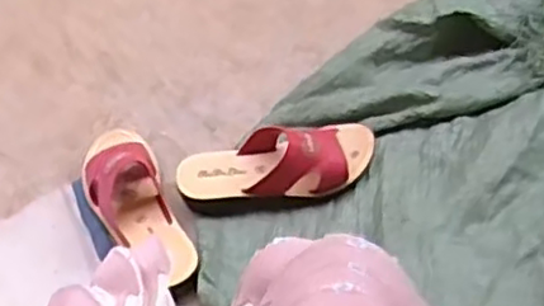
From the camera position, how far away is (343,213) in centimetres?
91.5

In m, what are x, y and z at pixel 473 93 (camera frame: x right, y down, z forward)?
(0.243, -0.072, 0.965)

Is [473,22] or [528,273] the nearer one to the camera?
[528,273]

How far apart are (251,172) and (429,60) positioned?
273 mm

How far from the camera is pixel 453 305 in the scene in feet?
2.770

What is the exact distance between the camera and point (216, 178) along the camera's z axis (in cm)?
92.2

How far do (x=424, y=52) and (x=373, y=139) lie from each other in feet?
0.456

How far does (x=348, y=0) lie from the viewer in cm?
110.6

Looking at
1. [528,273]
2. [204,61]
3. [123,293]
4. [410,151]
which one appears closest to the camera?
[123,293]

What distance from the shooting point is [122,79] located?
3.485 feet

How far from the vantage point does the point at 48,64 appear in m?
1.079

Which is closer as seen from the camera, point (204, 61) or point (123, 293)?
point (123, 293)

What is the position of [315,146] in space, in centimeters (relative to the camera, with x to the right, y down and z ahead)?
(4.7, -0.7, 89.0)

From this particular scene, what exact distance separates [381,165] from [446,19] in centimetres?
20.3

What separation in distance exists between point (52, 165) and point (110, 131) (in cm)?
9.0

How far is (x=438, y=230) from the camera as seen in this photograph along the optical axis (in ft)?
2.917

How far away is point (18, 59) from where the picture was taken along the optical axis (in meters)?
1.087

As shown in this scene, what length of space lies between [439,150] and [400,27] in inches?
6.46

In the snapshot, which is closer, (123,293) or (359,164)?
(123,293)

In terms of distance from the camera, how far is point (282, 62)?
105.9 centimetres

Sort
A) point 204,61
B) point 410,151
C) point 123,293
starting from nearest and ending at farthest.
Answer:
point 123,293, point 410,151, point 204,61

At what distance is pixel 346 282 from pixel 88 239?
1.952 feet

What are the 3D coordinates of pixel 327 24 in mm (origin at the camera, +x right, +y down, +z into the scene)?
(75, -172, 1084)
